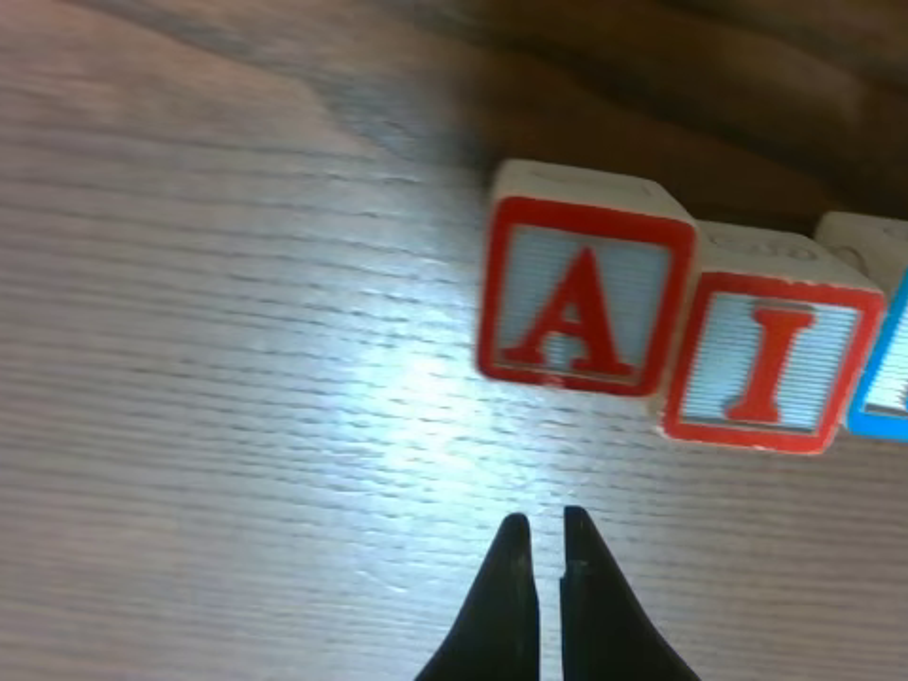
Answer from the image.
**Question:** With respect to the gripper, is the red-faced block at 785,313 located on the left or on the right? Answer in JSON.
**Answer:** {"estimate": "right"}

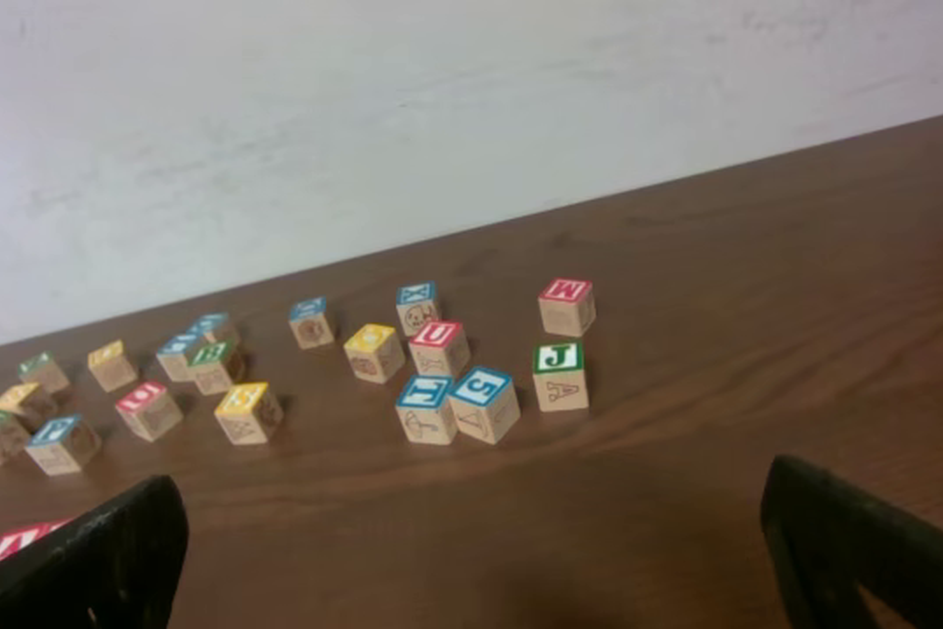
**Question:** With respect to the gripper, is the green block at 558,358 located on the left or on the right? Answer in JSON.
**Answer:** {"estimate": "right"}

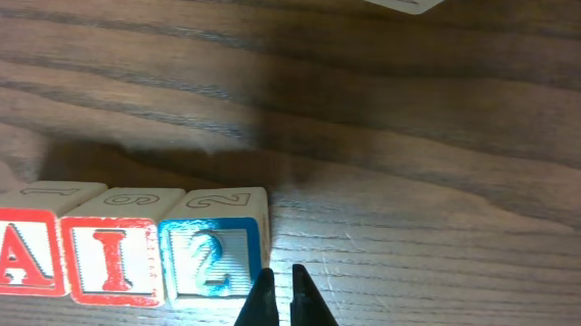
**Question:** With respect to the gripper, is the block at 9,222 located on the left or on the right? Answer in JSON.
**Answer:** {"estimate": "left"}

